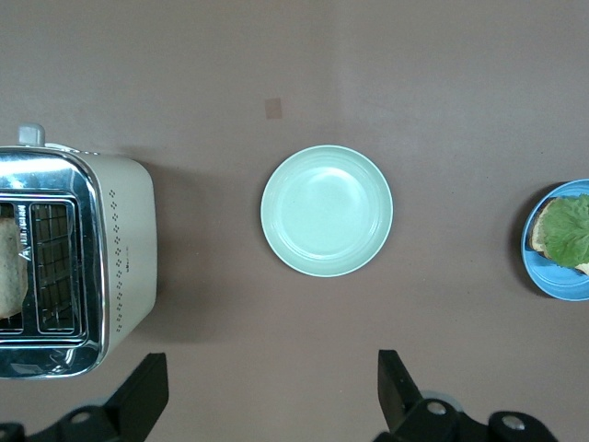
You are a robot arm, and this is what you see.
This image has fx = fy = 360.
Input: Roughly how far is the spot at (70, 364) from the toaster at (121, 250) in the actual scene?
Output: 13.3 cm
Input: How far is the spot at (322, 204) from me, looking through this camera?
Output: 55.1 cm
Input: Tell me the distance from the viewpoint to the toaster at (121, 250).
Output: 41.2 cm
